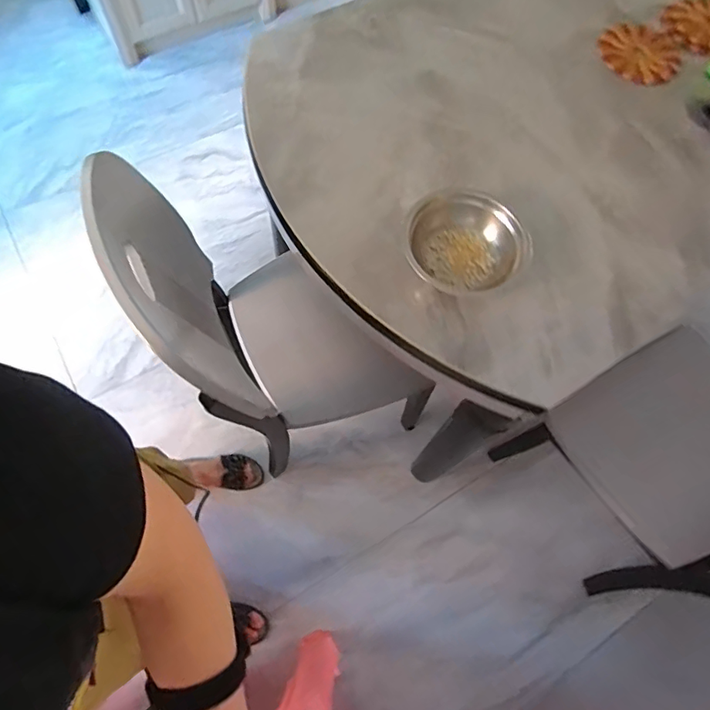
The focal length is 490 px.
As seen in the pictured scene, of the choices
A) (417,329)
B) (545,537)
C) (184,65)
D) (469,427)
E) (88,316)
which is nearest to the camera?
(417,329)

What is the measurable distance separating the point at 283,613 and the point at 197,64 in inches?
72.77

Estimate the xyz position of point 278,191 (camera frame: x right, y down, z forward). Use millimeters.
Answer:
(-119, -256, 771)

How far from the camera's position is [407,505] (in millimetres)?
1315

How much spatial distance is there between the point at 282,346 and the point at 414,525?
0.612m

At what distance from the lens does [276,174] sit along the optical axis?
77.4cm

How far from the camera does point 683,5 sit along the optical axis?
1.001 m

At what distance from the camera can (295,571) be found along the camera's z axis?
126.1cm

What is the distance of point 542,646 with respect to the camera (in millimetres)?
1199

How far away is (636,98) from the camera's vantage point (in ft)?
2.970

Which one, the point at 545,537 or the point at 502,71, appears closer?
the point at 502,71

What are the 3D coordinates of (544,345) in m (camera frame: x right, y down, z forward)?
(0.273, -0.014, 0.711)

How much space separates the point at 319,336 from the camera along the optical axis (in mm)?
1051

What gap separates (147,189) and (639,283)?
0.781 metres

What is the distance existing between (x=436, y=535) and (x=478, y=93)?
1.026 m

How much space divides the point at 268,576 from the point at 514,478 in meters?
0.688

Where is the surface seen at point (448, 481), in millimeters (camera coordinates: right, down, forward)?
(254, 344, 1336)

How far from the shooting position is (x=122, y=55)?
176.6 centimetres

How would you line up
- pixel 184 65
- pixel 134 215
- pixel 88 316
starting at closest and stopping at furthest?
pixel 134 215, pixel 88 316, pixel 184 65

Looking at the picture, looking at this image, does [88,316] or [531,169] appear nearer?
[531,169]

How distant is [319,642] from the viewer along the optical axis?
3.854 ft

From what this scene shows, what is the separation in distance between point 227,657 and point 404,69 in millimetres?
918

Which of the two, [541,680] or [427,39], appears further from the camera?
[541,680]
